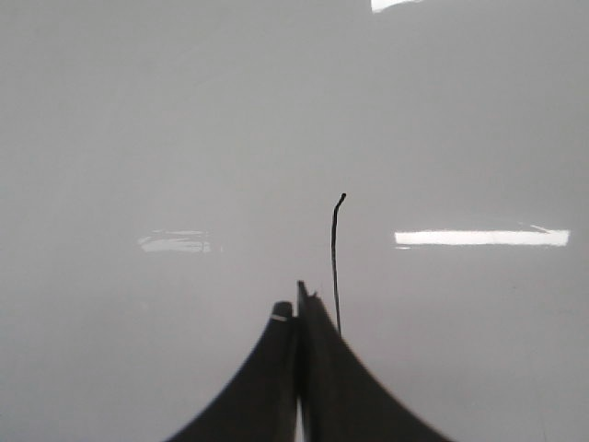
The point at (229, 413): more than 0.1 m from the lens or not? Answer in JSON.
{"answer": false}
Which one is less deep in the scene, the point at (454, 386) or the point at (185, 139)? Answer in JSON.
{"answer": "point at (454, 386)"}
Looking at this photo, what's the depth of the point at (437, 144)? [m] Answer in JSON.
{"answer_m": 0.397}
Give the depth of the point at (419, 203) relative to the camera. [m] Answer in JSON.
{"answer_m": 0.396}
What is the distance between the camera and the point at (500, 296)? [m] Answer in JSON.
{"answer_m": 0.369}
